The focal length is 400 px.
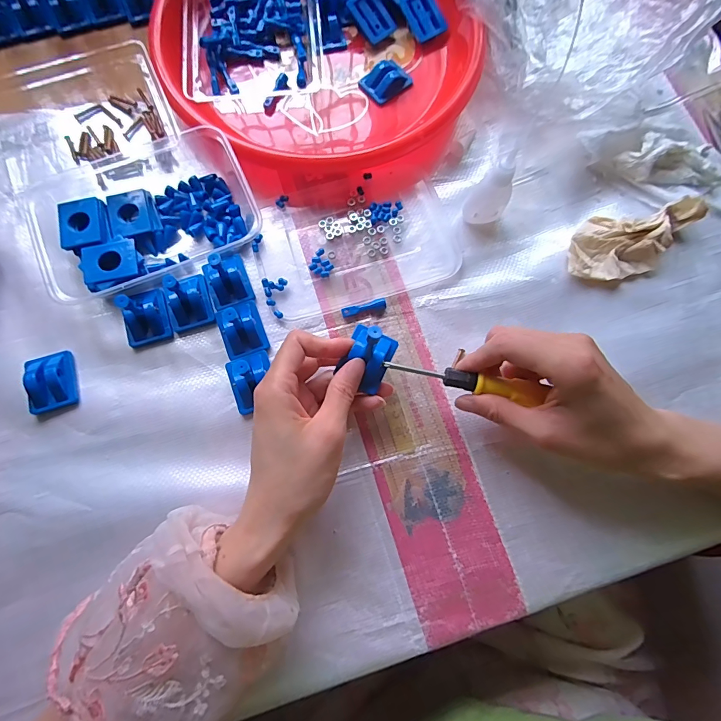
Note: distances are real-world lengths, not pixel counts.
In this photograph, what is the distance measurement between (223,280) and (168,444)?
0.13m

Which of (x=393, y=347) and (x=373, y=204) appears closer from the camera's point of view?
(x=393, y=347)

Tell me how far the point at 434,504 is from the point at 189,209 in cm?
31.6

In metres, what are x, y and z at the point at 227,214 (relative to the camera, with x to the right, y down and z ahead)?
(-0.116, -0.127, 0.342)

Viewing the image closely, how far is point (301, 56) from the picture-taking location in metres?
0.38

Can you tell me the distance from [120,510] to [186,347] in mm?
130

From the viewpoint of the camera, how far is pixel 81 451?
0.29m

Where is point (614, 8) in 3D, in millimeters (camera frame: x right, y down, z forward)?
(218, -303, 347)

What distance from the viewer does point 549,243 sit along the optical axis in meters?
0.36

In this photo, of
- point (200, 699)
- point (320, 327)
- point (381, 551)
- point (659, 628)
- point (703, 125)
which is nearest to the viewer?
point (200, 699)

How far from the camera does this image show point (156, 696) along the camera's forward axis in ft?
0.66

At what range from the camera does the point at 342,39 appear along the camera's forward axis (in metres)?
0.39

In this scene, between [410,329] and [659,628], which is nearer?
[410,329]

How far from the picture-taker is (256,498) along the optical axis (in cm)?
23.8

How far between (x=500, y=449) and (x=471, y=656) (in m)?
0.27

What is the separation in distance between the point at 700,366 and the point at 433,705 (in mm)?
376

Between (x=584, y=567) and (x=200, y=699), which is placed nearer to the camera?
(x=200, y=699)

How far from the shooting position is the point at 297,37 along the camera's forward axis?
0.38 meters

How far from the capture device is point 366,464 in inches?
11.97

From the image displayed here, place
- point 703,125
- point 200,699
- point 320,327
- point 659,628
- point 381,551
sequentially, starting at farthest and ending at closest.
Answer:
point 659,628
point 703,125
point 320,327
point 381,551
point 200,699

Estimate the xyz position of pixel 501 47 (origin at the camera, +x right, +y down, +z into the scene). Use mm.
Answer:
(129, -288, 367)

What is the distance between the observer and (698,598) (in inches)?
46.47

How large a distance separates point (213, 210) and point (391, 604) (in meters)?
0.34
